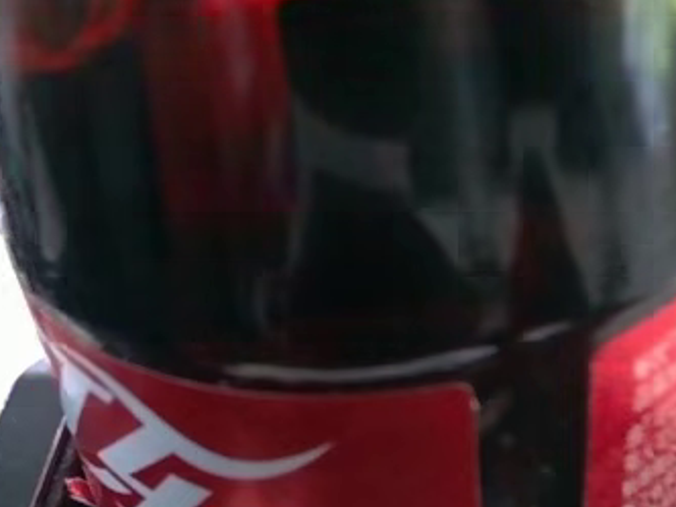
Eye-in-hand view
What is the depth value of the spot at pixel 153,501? 5.4 centimeters or so.
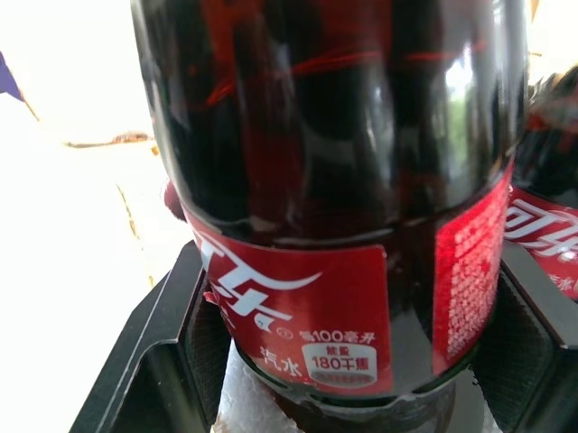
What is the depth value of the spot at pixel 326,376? 5.8 centimeters or so.
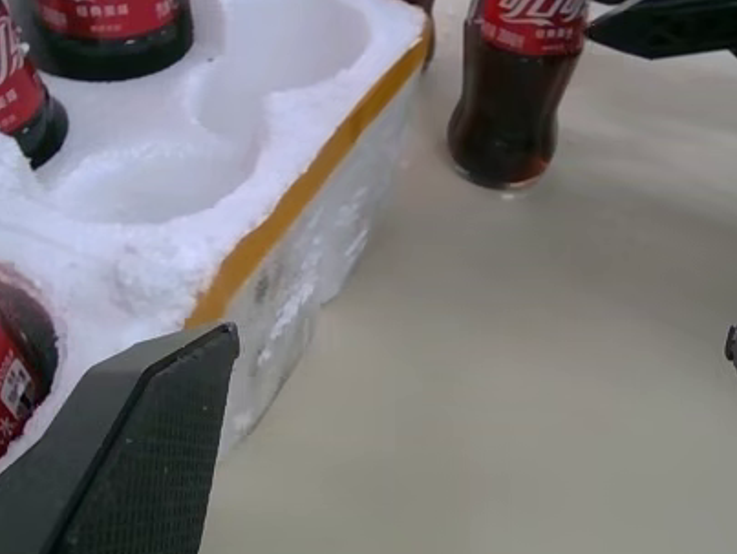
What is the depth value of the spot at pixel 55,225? 18.6 centimeters or so.
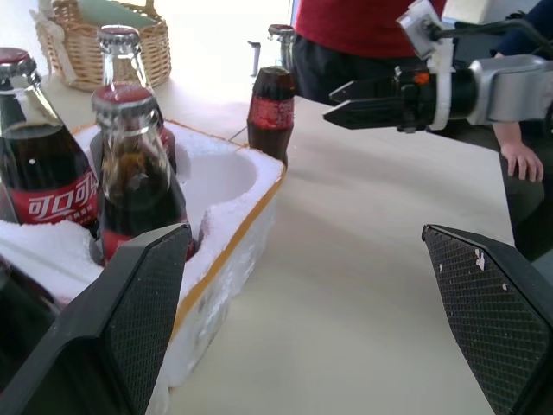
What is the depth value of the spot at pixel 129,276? 6.6 centimeters or so.
